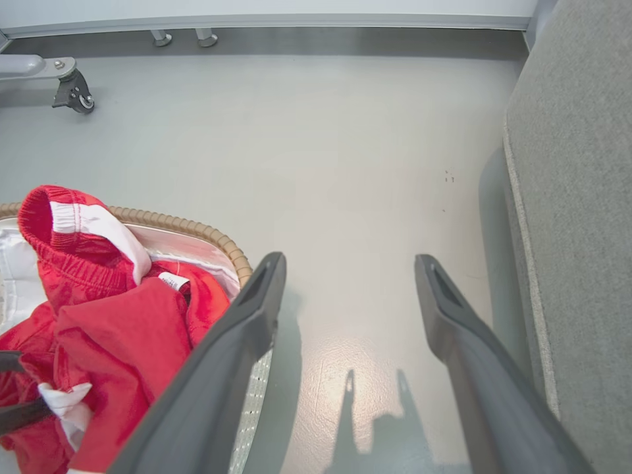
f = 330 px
(1) Depth reading at the basket at (193, 226) (meters)? Reply in plain English.
Solution: I'd say 0.245 m.
(2) Is the caster at (75, 95) further back in the scene than the clothing at (114, 329)?
Solution: Yes.
(3) From the camera's viewpoint, is the spot at pixel (222, 143) closer in than the spot at pixel (409, 255)?
Solution: No.
(4) Which object lies further away from the lens, the spot at pixel (345, 343) or the spot at pixel (143, 27)? Reply in plain English.
Solution: It would be the spot at pixel (143, 27).
(5) If you stretched a string from the basket at (193, 226) straight to the clothing at (114, 329), how long would it be (meters)? Reply in plain English.
Solution: Close to 0.084 m.
(6) So how far away from us is the spot at pixel (170, 141) in this picture (meters)? Reply in plain English.
Solution: I'd estimate 0.511 m.
(7) Give me the direct distance from the spot at pixel (170, 141) to the caster at (75, 95). (Unit: meters) Reply in plain English.
Solution: That's roughly 0.183 m.
